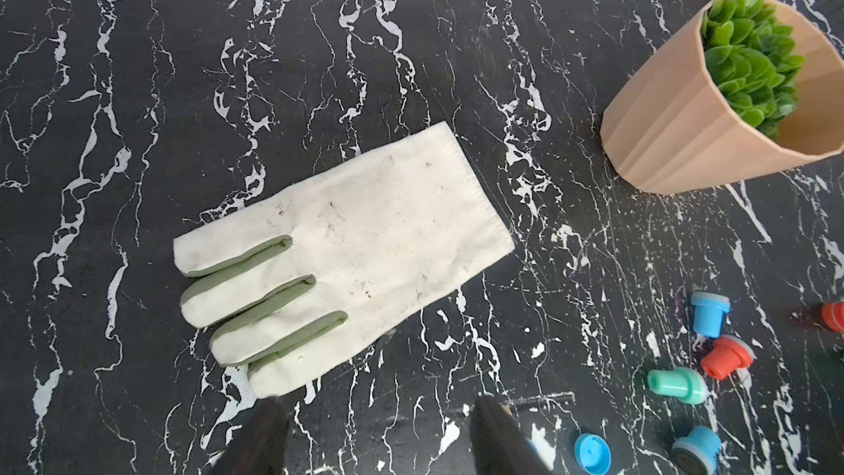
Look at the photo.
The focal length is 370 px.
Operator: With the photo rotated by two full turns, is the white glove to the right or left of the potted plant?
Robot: left
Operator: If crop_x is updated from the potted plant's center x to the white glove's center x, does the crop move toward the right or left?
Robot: left
